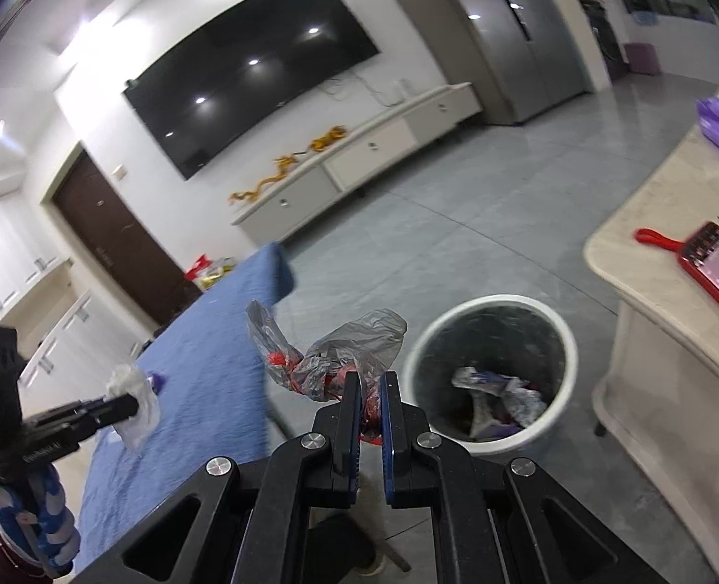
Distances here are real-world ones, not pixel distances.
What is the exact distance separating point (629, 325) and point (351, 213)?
1.75 meters

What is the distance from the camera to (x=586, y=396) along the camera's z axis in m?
0.45

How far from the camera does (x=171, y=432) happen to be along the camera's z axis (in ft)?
0.91

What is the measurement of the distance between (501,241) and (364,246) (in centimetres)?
67.7

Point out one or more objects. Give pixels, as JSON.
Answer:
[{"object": "bin", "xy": [555, 395]}]

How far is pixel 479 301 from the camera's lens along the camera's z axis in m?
0.45

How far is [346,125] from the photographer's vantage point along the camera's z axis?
6.121ft

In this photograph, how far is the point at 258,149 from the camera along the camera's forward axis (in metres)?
1.78

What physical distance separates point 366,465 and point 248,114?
196.3 cm

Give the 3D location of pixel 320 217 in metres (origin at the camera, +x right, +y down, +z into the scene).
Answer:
(-0.270, -0.511, 2.026)

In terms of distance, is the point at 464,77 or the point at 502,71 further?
the point at 464,77

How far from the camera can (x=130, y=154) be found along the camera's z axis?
150.5cm

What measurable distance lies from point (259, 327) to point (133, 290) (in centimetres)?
327.0

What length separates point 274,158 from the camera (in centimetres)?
184.1

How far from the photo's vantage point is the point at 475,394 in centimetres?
48.9

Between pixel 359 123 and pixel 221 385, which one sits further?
pixel 359 123

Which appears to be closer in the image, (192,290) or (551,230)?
(551,230)

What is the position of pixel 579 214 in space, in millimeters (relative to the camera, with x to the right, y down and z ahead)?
(728, -268, 794)
